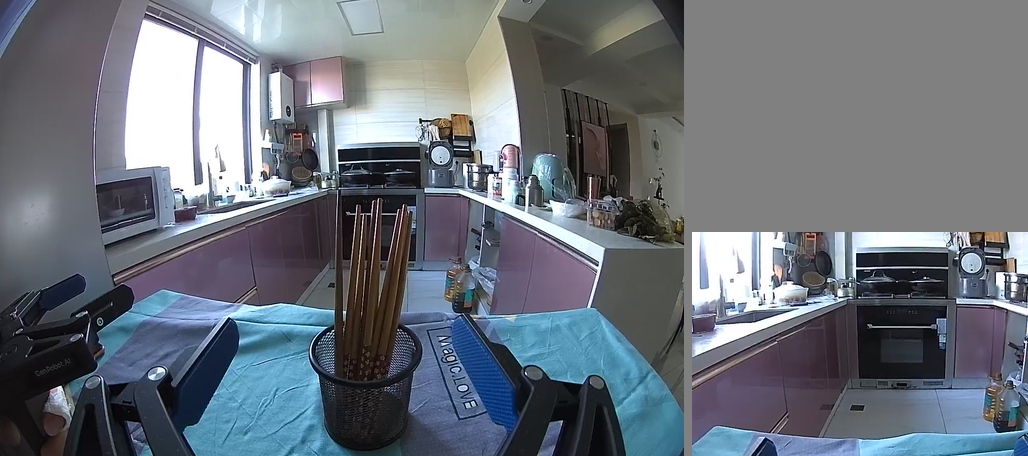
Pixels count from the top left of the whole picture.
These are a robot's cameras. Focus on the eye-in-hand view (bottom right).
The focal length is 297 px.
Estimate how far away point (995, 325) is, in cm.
228.3
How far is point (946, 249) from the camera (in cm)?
256.9
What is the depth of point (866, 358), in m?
2.426
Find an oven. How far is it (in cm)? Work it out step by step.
Position in the image: (902, 342)
Endpoints: (856, 343), (953, 343)
Span in the image = 953 - 856 = 97 px
Actual span ≈ 78.8 cm
Distance from the camera = focal length × actual span / span in the image = 297 × 78.8 / 97 = 241.3 cm
